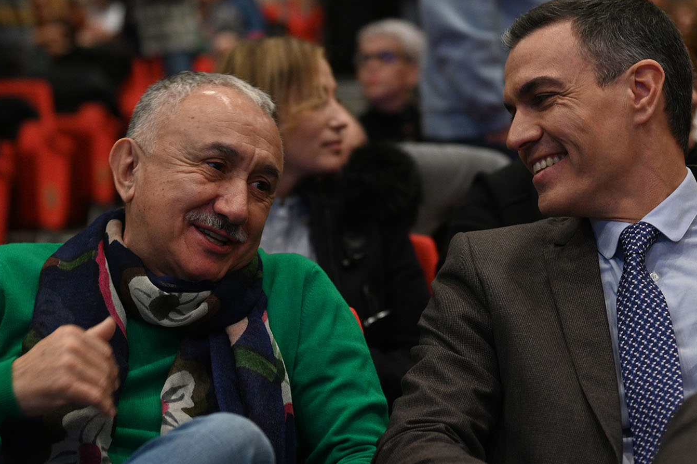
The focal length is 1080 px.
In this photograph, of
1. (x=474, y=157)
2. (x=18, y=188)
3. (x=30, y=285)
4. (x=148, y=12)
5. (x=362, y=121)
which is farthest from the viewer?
(x=148, y=12)

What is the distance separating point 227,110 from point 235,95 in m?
0.05

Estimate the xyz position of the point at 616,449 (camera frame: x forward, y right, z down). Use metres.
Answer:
(1.68, 0.43, 0.34)

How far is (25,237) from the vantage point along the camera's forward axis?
604 centimetres

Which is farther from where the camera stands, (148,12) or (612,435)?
(148,12)

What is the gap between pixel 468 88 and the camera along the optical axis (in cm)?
359

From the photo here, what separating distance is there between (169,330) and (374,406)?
398 mm

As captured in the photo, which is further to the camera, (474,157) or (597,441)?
(474,157)

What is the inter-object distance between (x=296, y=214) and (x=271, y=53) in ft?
1.44

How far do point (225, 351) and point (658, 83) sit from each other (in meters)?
0.92

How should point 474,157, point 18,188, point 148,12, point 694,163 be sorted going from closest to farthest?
point 694,163
point 474,157
point 18,188
point 148,12

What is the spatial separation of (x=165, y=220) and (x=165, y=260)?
0.26 ft

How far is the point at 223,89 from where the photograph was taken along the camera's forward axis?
2.03 m

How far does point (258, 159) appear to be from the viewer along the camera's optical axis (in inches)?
78.5

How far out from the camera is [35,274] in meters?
1.95

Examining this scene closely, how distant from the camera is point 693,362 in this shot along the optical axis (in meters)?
1.76

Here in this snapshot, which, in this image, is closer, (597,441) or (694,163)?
(597,441)

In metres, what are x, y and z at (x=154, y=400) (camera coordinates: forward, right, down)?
(1.90, -0.34, 0.30)

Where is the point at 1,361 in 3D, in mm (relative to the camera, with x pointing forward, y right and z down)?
(1857, -590, 221)

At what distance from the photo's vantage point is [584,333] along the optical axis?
1795 millimetres

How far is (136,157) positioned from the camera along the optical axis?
203 centimetres

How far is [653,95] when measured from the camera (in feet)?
6.40

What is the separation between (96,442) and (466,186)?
178cm
